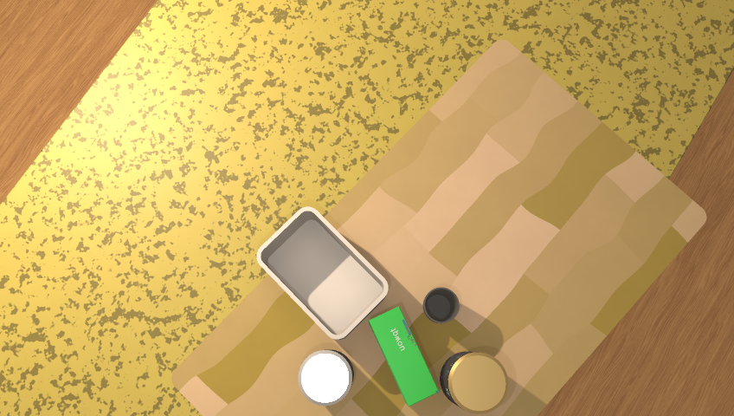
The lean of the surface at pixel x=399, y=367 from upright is 90°.
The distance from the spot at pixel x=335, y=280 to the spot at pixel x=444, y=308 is 15.7 cm.
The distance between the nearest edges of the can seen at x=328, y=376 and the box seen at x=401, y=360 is 4.5 cm.
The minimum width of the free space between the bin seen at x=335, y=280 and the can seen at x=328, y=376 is 1.4 cm.
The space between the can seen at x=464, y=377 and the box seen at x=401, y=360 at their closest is 0.9 cm.
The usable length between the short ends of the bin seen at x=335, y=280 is 15.1 cm.
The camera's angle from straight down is 11°.
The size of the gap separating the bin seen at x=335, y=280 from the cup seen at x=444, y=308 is 5.0 cm.
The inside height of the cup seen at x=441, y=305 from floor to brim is 4.8 cm.
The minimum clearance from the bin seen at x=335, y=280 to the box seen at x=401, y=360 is 0.6 cm.
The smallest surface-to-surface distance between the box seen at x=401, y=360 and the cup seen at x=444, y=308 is 2.9 cm.
